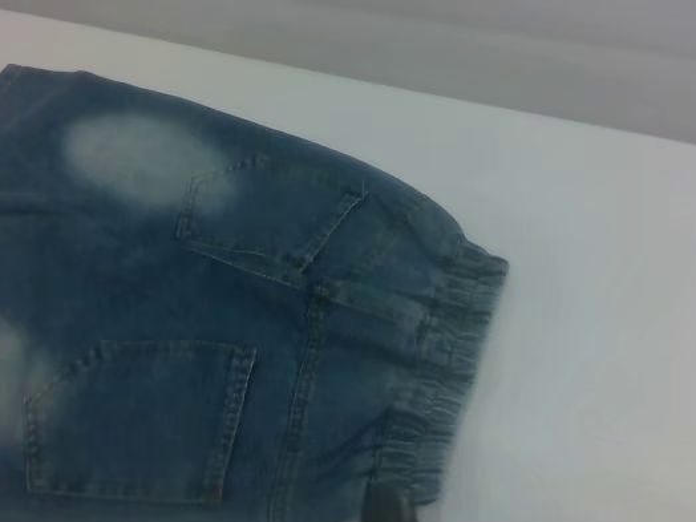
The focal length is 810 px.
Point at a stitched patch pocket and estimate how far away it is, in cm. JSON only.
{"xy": [136, 424], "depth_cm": 48.7}
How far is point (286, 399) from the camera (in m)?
0.50
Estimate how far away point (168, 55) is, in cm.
81.1
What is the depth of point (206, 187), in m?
0.63
